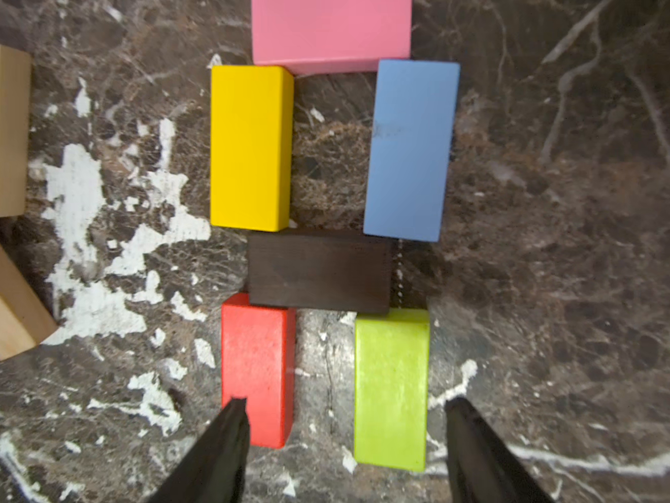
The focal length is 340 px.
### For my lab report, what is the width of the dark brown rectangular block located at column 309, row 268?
3.0 centimeters

